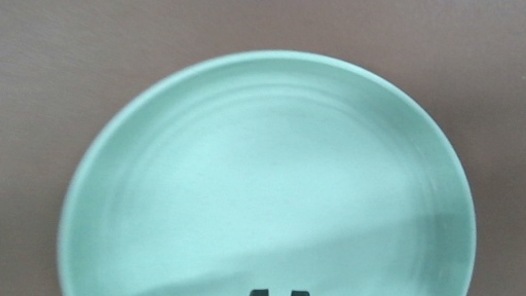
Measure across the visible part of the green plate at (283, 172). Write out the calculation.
Real span ≈ 19.2 cm
Opposite edges: (64, 207), (472, 207)
Span in the image = 472 - 64 = 408 px
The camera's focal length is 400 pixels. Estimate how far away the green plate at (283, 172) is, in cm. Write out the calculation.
Distance from the camera = focal length · real span / span in the image = 400 · 19.2 / 408 = 18.8 cm
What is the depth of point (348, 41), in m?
0.198
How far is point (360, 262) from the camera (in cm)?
21.8
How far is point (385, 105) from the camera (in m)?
0.187
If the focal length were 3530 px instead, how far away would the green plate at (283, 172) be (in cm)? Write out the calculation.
Distance from the camera = focal length · real span / span in the image = 3530 · 19.2 / 408 = 166.1 cm
